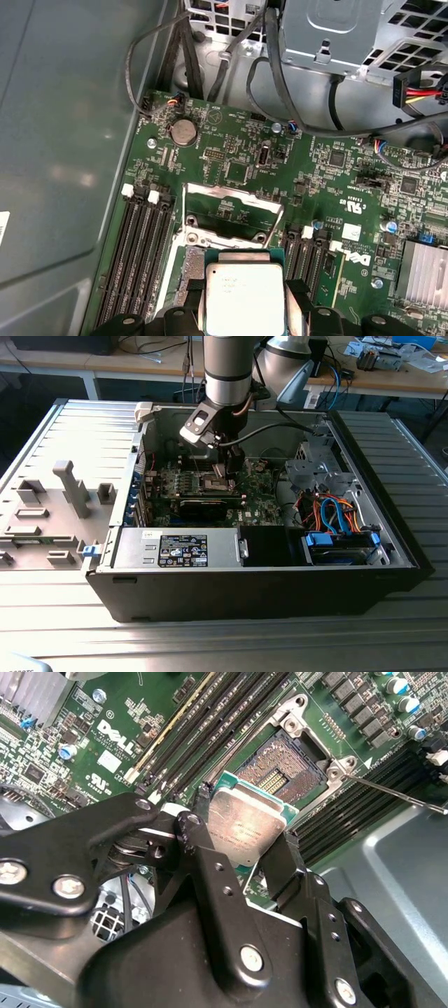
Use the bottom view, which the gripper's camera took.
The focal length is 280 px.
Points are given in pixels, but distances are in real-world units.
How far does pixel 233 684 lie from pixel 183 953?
155 millimetres

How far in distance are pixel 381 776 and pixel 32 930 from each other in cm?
21.5

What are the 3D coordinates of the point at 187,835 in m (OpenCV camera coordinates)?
(-0.013, -0.001, 0.103)

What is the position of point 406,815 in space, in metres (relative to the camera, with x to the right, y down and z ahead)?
(0.142, -0.018, 0.213)

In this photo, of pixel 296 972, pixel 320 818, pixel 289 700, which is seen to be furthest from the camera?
pixel 320 818

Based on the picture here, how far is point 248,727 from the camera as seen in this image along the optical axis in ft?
0.583

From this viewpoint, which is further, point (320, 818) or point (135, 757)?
point (320, 818)

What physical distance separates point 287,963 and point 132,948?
1.66 inches

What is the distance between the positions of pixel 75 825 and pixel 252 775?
0.138 metres

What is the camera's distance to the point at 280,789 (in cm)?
20.1

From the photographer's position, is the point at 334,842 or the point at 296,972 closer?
the point at 296,972

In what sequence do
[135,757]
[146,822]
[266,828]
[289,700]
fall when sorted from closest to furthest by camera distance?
[146,822] → [266,828] → [289,700] → [135,757]

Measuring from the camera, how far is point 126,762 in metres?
0.194

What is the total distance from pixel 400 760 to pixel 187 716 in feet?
0.479

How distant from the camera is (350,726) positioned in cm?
17.8

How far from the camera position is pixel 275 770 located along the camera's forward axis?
0.194 m

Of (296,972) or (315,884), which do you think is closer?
(296,972)

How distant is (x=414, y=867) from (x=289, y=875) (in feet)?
0.373

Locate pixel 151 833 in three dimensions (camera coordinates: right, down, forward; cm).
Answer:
(-2.7, -0.2, 10.5)

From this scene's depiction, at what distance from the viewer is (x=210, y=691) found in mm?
166

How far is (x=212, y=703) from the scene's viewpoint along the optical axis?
0.555ft

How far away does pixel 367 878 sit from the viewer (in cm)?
20.5

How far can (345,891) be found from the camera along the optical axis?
0.698 ft
